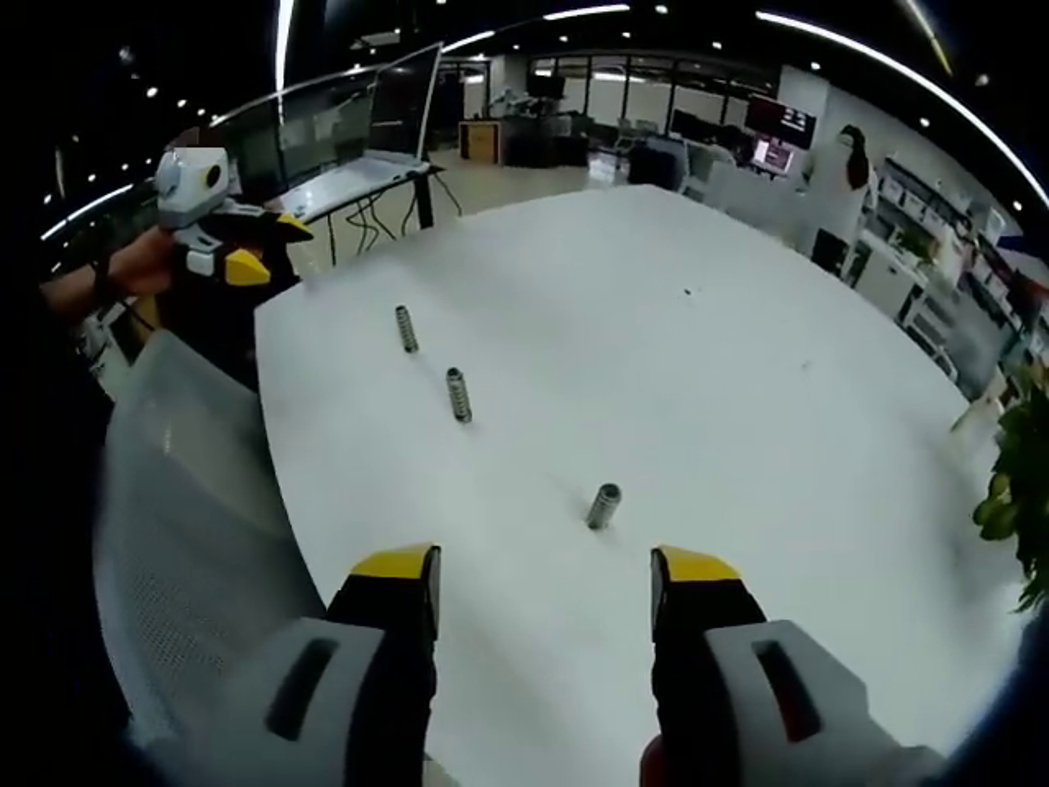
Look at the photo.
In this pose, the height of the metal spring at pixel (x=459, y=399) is 2.2 inches.
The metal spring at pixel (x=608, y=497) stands 2.2 inches high.
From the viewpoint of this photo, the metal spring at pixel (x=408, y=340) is 14.6 inches away.
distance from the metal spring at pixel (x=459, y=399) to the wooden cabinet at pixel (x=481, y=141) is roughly 214.5 inches
